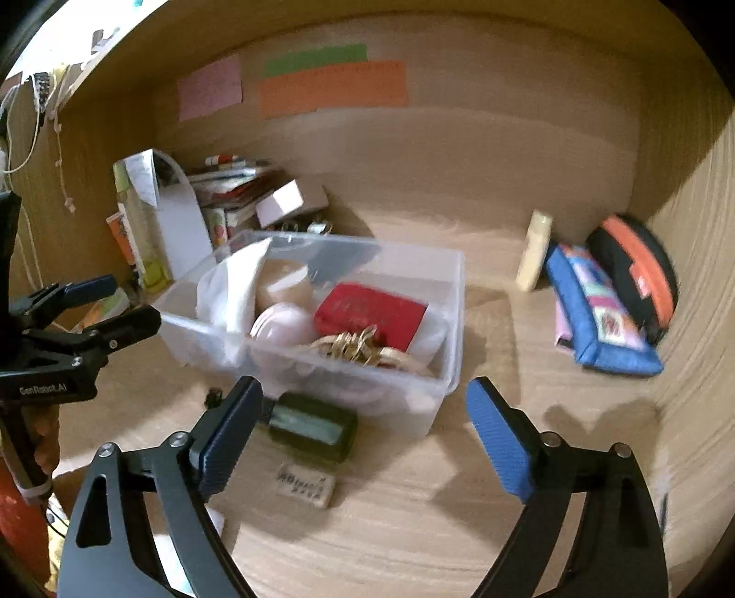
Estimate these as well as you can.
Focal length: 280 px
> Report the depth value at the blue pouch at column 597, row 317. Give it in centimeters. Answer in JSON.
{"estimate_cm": 19.0}
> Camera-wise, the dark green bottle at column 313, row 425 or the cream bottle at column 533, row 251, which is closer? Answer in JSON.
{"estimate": "dark green bottle"}
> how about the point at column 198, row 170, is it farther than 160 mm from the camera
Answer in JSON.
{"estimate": true}
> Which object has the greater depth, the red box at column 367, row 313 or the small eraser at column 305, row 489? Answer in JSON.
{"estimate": "red box"}
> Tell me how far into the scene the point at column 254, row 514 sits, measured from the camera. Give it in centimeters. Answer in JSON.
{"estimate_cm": 14.4}
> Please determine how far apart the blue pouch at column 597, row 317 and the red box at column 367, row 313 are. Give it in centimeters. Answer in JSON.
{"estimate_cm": 20.6}
